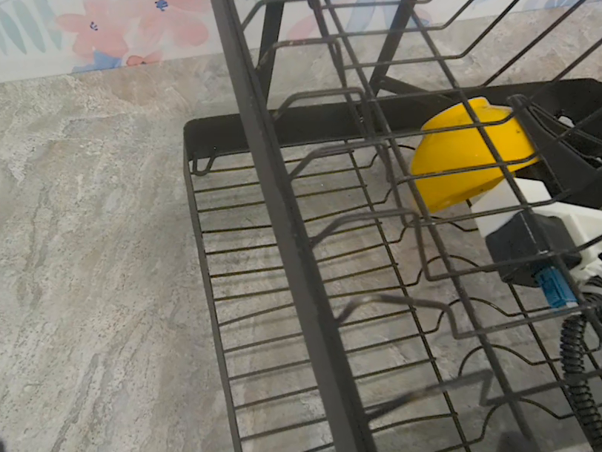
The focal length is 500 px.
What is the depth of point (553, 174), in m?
0.316
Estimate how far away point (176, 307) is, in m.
0.383
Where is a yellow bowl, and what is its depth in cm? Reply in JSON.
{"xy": [459, 165], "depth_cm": 34.7}
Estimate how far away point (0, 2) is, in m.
0.431
